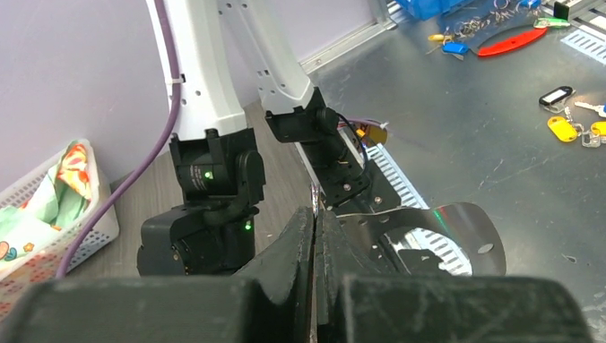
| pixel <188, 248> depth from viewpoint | 33.0 cm |
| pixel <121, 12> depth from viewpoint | 70.8 cm |
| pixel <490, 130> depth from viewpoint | 56.0 cm |
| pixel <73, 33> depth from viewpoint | 70.8 cm |
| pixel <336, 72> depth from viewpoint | 80.3 cm |
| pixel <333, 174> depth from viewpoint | 61.4 cm |
